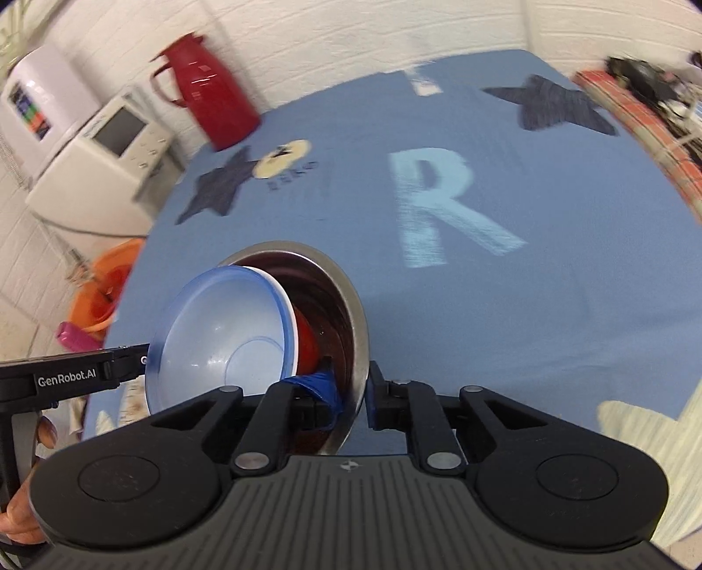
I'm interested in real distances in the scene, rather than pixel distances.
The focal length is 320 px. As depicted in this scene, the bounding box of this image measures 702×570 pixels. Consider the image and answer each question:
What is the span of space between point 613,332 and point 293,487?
10.74 inches

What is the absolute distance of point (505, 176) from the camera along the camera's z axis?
333 mm

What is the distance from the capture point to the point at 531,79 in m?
0.437

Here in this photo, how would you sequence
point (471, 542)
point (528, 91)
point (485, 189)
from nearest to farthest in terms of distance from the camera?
point (471, 542) → point (485, 189) → point (528, 91)

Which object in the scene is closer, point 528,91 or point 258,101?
point 528,91

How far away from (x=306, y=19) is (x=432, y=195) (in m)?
0.545

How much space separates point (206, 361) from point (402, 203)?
0.910 ft

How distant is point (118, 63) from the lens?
0.536 m

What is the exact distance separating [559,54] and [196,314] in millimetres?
907

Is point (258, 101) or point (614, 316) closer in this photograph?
point (614, 316)

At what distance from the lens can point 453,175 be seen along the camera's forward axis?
14.21 inches

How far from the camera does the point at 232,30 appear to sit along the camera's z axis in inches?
21.08

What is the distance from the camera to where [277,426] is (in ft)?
0.227

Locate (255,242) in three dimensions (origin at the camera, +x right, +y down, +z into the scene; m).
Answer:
(-0.128, -0.060, 0.422)

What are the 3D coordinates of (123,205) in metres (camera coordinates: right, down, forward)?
(-0.572, -0.204, 0.662)

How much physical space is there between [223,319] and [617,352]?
0.935 feet

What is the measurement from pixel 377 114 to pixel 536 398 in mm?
496

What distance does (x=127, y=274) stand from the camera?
77.8cm

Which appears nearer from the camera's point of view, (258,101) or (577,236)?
(577,236)

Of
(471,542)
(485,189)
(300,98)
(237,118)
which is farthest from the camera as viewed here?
(300,98)

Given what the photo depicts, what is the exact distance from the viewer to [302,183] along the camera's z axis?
0.460 metres

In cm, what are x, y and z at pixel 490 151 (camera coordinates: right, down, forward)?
(17.7, -17.2, 36.4)

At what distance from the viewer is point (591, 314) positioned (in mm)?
219
